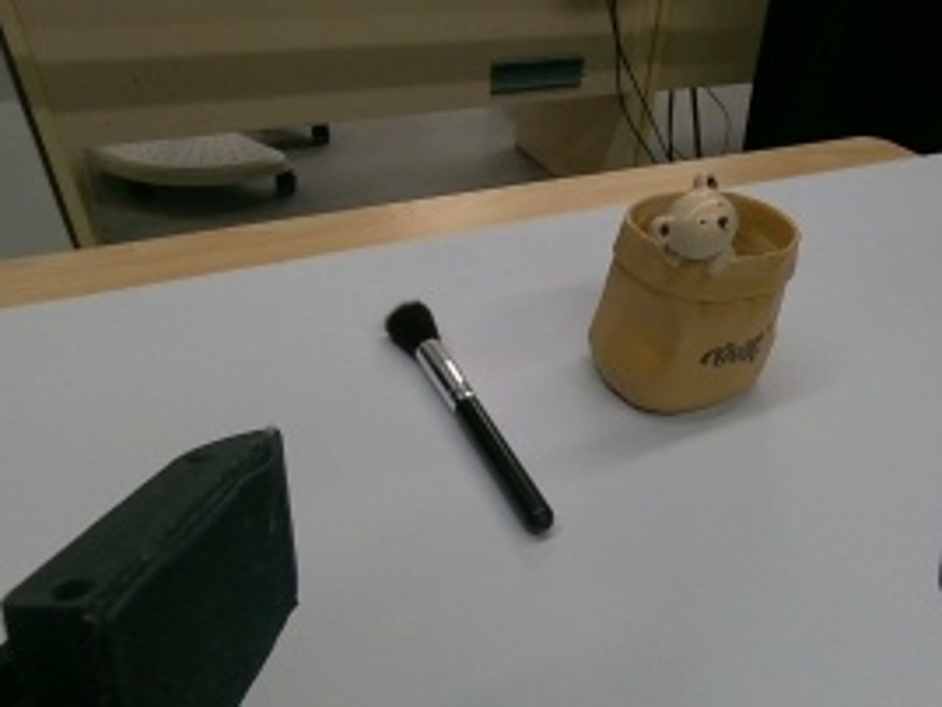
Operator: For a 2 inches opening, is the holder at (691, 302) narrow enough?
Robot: No.
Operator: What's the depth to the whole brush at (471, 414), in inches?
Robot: Depth: 12.6 inches.
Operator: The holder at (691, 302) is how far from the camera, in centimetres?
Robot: About 30.9 centimetres.
